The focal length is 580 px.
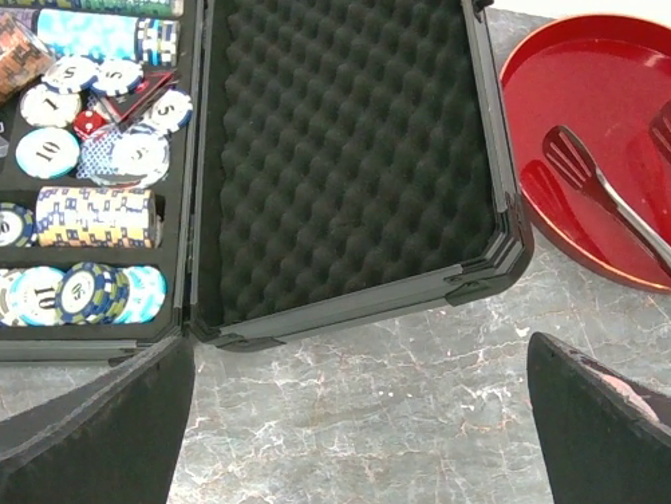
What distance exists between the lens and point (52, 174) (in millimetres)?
400

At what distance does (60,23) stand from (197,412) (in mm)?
299

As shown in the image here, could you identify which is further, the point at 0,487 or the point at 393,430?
the point at 393,430

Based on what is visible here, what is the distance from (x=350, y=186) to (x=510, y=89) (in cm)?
26.8

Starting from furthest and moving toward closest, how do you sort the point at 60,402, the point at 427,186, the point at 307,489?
the point at 307,489
the point at 427,186
the point at 60,402

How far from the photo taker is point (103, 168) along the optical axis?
16.13 inches

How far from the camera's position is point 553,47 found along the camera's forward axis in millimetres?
575

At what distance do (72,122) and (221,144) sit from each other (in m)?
0.103

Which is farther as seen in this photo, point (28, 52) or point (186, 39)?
point (186, 39)

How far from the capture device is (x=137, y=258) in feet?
1.256

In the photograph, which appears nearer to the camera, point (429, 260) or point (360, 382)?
point (429, 260)

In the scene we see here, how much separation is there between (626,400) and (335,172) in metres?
0.290

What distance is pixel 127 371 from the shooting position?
116mm

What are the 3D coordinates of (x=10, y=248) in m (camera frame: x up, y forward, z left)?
(0.002, 0.374, 0.205)

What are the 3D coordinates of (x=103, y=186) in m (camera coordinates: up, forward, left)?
(0.044, 0.402, 0.156)

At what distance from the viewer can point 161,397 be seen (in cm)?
12.6

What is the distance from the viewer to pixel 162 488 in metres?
0.125

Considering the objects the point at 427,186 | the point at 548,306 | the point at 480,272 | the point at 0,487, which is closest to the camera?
the point at 0,487

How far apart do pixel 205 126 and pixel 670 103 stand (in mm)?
415

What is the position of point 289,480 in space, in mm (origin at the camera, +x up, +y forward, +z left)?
(-153, 383, 30)

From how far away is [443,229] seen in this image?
0.313 metres

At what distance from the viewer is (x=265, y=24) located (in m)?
0.466

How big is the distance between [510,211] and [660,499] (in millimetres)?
207
